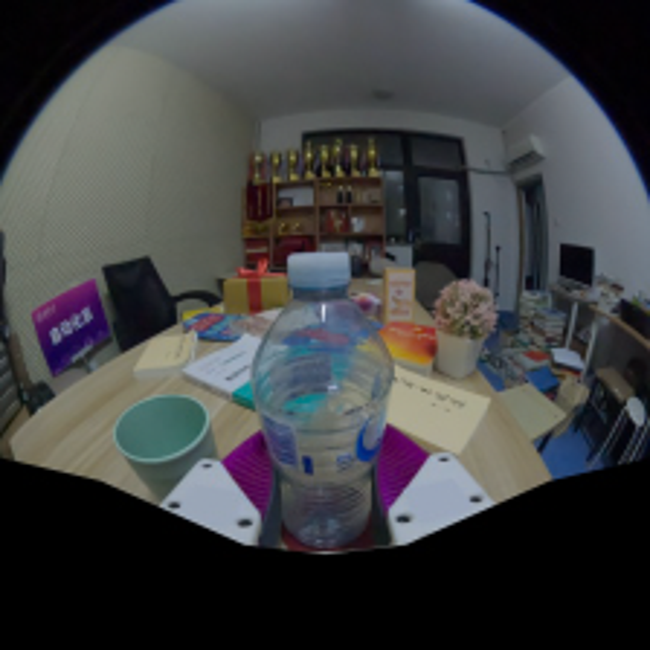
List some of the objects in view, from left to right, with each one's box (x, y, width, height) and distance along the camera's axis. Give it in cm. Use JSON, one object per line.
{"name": "black office chair", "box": [102, 255, 119, 96], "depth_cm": 132.7}
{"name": "green cup", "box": [113, 395, 105, 104], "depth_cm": 17.5}
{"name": "white book", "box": [183, 334, 78, 66], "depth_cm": 41.5}
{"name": "yellow gift box", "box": [223, 264, 67, 49], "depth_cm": 78.0}
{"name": "wooden bookshelf", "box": [241, 177, 145, 93], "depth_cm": 295.8}
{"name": "orange box", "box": [383, 267, 32, 55], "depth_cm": 68.5}
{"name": "potted pink flower plant", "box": [435, 279, 61, 101], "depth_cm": 37.5}

